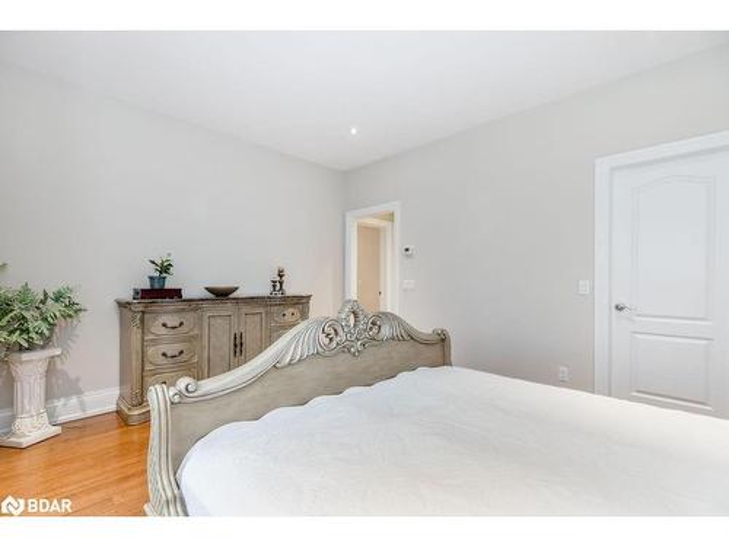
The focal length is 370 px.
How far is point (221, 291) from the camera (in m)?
3.296
